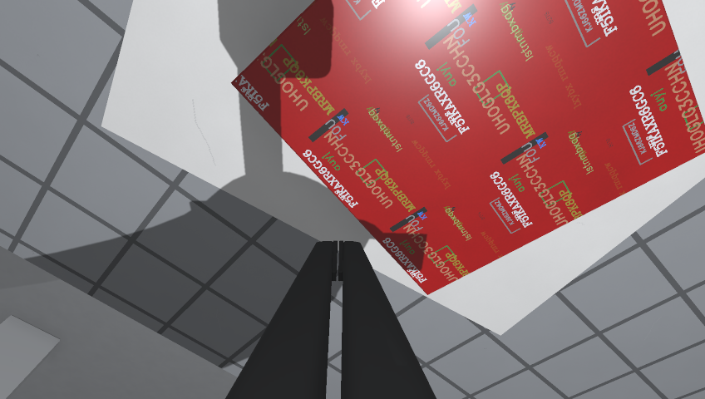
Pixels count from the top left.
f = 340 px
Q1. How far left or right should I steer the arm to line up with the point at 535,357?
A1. 0.148 meters to the right.

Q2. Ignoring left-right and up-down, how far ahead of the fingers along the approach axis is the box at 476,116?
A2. 0.028 meters.

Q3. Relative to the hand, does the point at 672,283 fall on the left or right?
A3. Right.

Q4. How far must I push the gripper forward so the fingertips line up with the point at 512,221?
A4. 0.027 meters.

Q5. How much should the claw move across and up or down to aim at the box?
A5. 0.055 meters to the right, then 0.041 meters up.

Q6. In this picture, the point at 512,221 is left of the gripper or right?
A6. Right.

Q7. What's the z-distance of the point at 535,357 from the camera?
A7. 0.264 meters.

